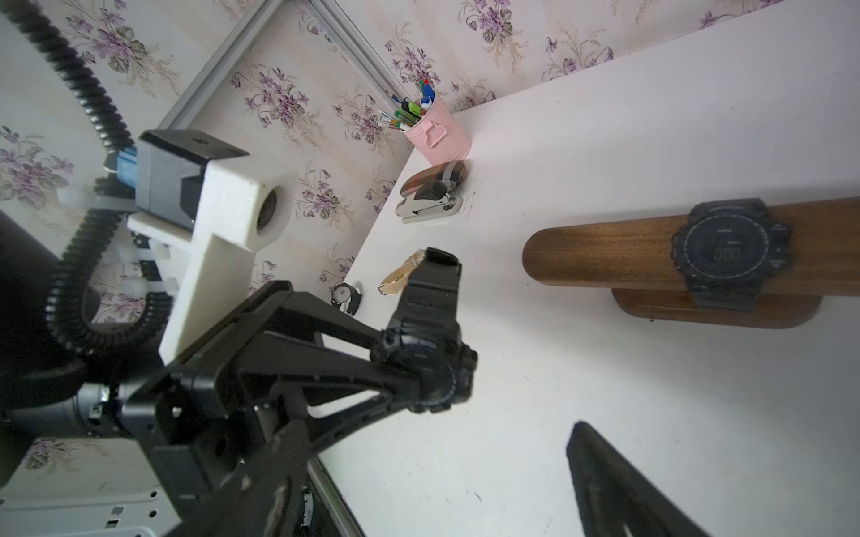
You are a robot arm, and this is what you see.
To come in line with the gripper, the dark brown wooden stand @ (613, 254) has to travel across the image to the left.
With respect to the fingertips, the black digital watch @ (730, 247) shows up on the right side of the frame.
